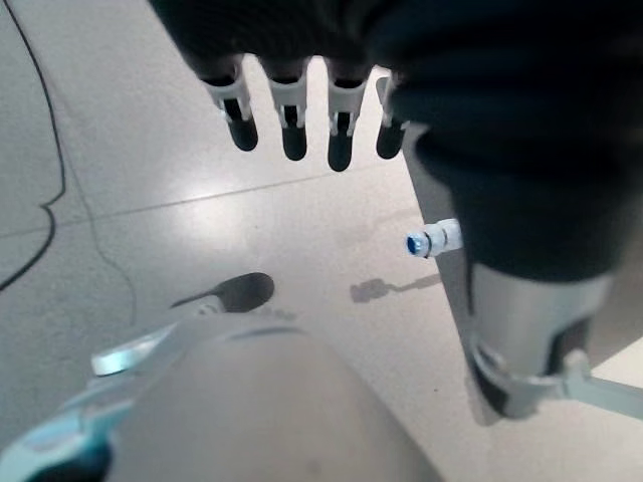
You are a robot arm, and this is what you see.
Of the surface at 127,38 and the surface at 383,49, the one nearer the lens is the surface at 383,49.
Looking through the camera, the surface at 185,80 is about 63.0 centimetres away.
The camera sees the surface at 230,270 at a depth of 59.3 centimetres.
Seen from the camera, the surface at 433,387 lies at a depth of 66.1 centimetres.
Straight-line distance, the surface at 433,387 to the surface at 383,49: 69.3 centimetres.
